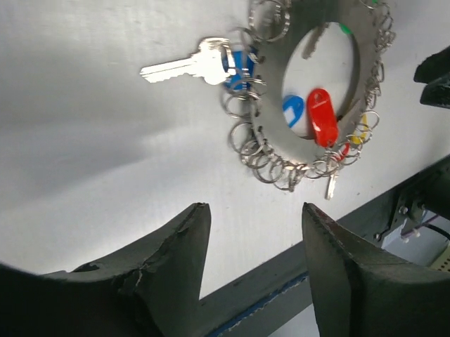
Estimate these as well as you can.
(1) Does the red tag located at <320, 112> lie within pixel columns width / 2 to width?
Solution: Yes
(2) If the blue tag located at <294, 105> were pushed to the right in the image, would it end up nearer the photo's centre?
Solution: No
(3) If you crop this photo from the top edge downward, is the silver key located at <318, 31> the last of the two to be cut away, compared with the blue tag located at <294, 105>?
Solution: No
